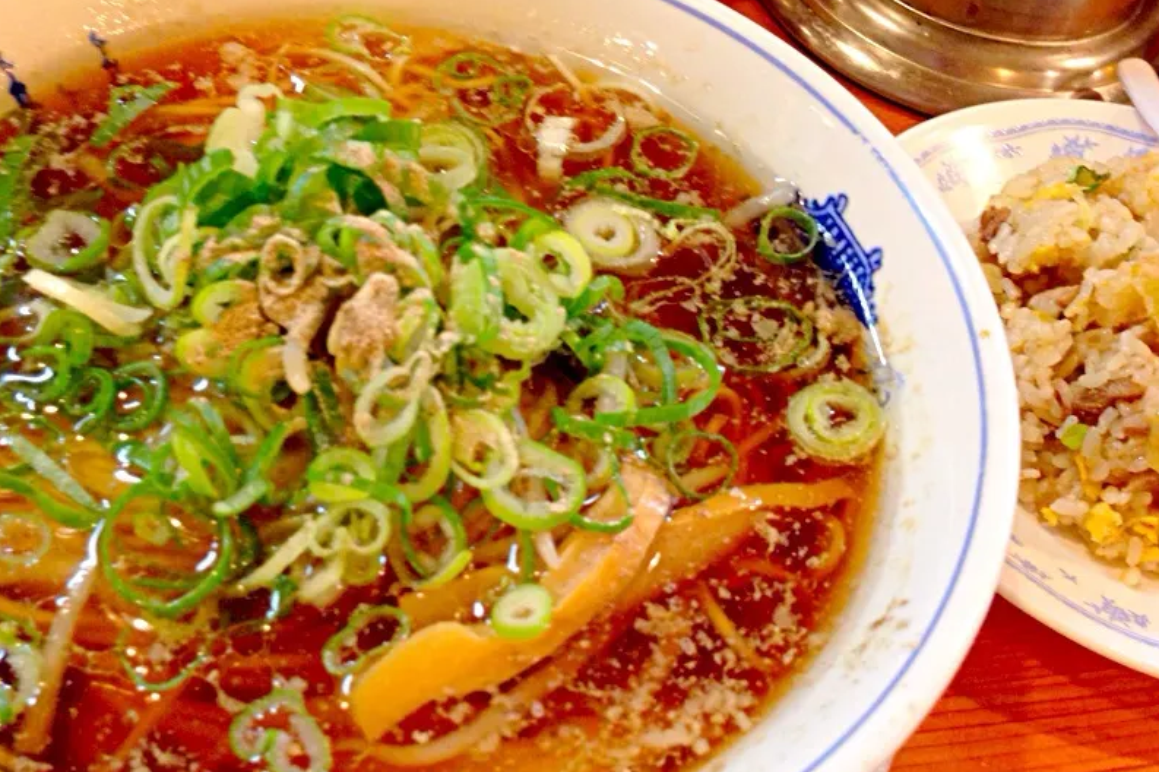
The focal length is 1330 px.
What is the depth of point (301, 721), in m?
0.23
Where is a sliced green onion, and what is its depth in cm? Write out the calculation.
Position in the image: (155, 576)
Endpoints: (97, 550), (222, 582)
Span in the image = sqrt((222 - 97)**2 + (582 - 550)**2) = 129 px
Actual span ~ 2.3 cm
Depth = focal length * actual span / span in the image = 1330 * 2.3 / 129 = 23.7 cm
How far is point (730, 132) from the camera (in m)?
0.31
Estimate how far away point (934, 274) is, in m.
0.27
